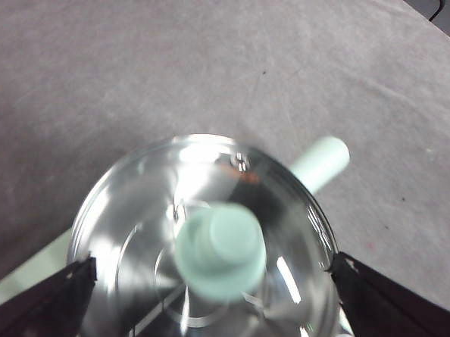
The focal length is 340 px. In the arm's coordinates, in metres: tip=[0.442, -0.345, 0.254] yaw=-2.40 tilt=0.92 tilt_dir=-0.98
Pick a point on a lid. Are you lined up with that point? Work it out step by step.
Lid: pixel (167, 304)
Spot straight below the gripper: (198, 297)
Error right in the image ~ -0.011 m
Error up in the image ~ 0.007 m (measured parallel to the ground, though from here the point appears below the landing spot)
Image right, in the arm's axes = (cos(yaw), sin(yaw)) = (cos(-2.40), sin(-2.40)) = (-0.737, -0.675)
Image up, in the arm's axes = (-sin(yaw), cos(yaw)) = (0.675, -0.737)
Move = error right * image right + error up * image up = -0.011 * (-0.737, -0.675) + 0.007 * (0.675, -0.737) = (0.013, 0.002) m
Target = tip + move = (0.442, -0.345) + (0.013, 0.002) = (0.455, -0.343) m
Length of the move = sqrt(0.013**2 + 0.002**2) = 0.013 m
Lined up (within 0.02 m)? 0.013 < 0.02, so yes
